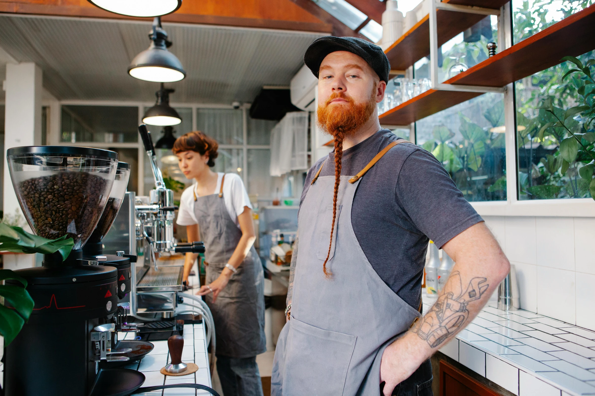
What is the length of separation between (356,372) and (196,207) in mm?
1710

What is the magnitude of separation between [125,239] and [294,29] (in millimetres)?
2400

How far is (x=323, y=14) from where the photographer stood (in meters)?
3.36

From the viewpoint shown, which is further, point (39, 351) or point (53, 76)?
point (53, 76)

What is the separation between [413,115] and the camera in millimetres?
2268

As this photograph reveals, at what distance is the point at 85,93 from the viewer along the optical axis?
17.9 ft

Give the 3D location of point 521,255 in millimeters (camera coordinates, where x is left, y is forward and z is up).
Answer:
(-924, 1690, -236)

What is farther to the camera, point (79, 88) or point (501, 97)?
point (79, 88)

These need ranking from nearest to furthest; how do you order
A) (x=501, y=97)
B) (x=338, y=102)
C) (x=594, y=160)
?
1. (x=338, y=102)
2. (x=594, y=160)
3. (x=501, y=97)

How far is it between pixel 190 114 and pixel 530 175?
205 inches

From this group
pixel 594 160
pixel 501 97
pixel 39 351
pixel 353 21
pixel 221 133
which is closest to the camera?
pixel 39 351

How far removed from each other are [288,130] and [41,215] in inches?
158

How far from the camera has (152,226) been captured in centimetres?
152

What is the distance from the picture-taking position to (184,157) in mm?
2318

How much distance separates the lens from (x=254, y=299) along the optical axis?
2.28 metres

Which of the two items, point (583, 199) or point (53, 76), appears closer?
point (583, 199)

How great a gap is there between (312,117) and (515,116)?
9.70ft

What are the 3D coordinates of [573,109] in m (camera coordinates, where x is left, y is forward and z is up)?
(-0.85, 1.26, 0.27)

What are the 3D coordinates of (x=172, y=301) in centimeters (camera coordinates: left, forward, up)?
(48, 158, -40)

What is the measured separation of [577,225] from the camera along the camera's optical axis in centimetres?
142

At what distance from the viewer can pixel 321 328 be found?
97cm

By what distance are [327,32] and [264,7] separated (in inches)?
21.7

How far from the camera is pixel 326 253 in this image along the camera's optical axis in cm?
99
